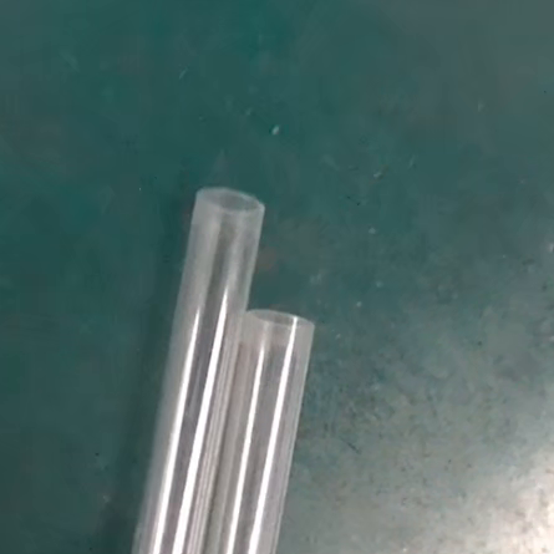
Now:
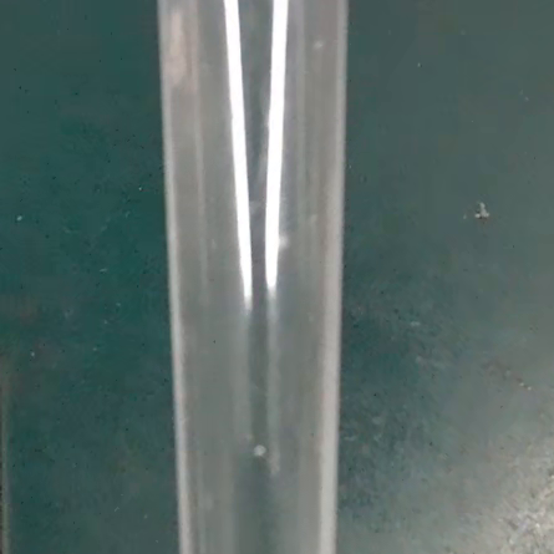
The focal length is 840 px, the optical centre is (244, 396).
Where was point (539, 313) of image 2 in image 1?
out of view
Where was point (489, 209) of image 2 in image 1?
out of view
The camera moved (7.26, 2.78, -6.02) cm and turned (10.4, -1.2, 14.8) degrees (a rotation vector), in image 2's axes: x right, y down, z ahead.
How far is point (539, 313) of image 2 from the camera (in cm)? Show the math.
In image 1: out of view, so can't triangulate
Depth ≈ 26.7 cm
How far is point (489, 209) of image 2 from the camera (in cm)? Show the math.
In image 1: out of view, so can't triangulate
Depth ≈ 27.6 cm
